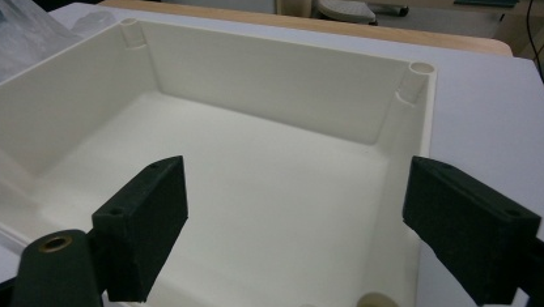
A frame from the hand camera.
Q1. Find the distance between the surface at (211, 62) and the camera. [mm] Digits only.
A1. 274

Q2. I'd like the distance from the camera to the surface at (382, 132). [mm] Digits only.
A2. 240

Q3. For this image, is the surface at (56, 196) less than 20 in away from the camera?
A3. yes

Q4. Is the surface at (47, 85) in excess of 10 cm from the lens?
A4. yes

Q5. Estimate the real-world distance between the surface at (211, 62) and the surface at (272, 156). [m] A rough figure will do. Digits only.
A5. 0.11

